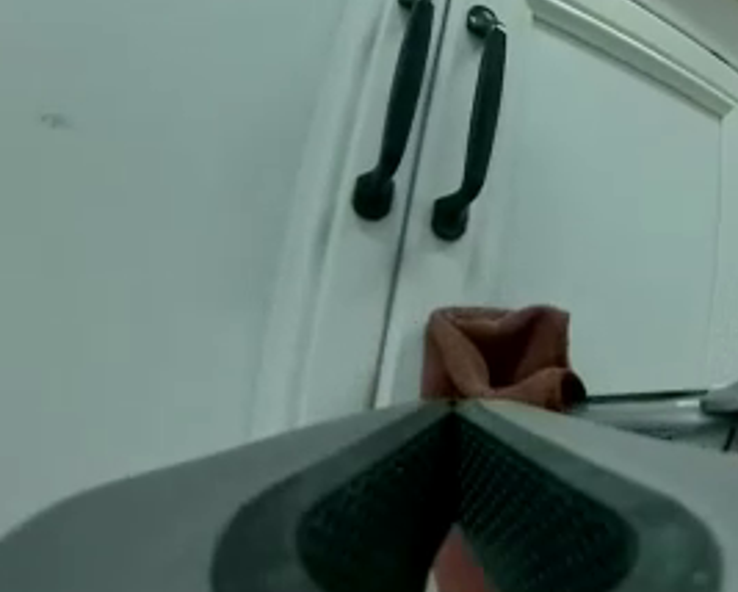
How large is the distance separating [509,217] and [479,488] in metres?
0.138

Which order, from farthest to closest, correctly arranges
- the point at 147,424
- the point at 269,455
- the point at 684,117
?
the point at 684,117, the point at 147,424, the point at 269,455

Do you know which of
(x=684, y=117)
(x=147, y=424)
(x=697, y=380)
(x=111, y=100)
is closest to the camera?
(x=111, y=100)

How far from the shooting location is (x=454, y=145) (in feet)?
0.609

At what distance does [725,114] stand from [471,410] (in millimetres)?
322

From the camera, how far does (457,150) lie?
7.34 inches

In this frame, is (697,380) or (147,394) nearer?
(147,394)

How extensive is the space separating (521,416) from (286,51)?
0.571 feet

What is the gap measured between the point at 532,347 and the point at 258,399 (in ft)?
0.390

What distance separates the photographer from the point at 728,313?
248 millimetres

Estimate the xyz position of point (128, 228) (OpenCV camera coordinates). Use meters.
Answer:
(-0.101, -0.024, 0.165)

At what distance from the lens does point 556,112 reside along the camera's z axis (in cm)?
20.0

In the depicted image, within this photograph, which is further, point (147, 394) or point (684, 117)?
point (684, 117)

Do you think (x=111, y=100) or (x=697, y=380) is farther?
(x=697, y=380)

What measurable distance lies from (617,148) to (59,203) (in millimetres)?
292

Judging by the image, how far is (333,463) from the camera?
0.086 metres

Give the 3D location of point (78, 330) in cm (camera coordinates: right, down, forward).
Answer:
(-12.1, 1.9, 16.6)

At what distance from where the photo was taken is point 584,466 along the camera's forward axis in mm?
75

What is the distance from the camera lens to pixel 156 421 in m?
0.177

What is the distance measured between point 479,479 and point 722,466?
57mm

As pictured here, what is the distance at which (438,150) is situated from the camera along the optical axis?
0.185 metres

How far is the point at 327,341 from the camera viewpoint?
0.613 feet

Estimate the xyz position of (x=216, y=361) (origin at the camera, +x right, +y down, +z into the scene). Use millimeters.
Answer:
(-64, 29, 180)
